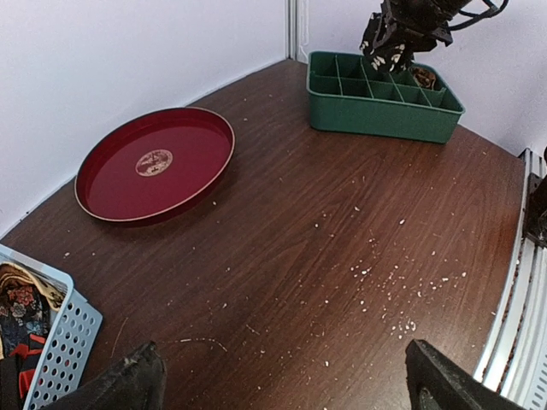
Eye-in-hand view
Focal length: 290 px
[INFO] the spot at pixel x=347, y=226 depth value: 38 cm.
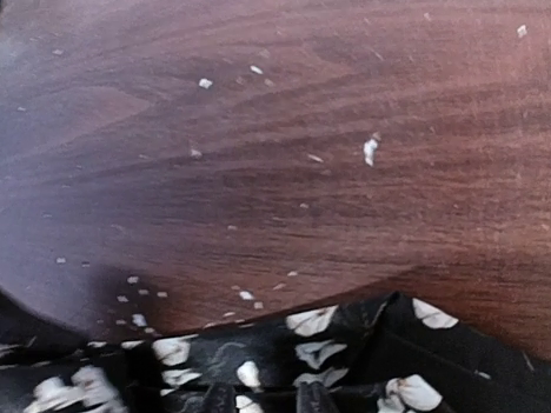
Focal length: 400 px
[INFO] the spot at pixel x=101, y=165 depth value: 16 cm.
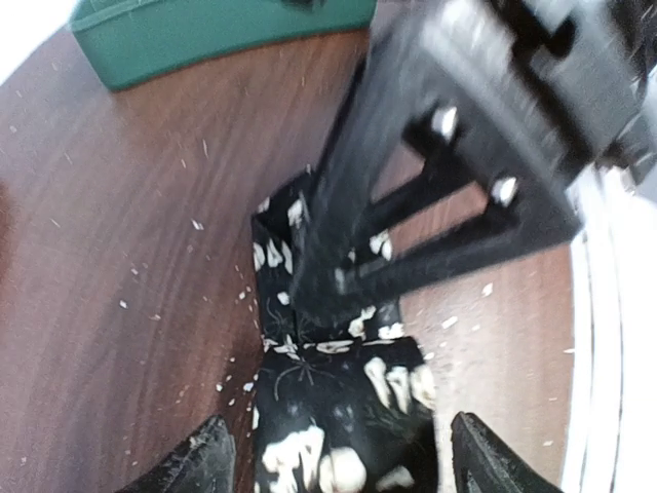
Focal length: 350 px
[INFO] the spot at pixel x=331, y=387 depth value: 11 cm.
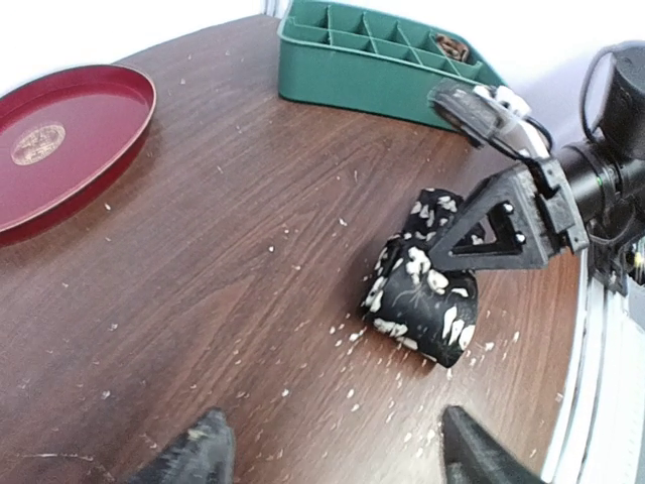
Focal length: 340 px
[INFO] the spot at pixel x=576, y=84 depth value: 43 cm.
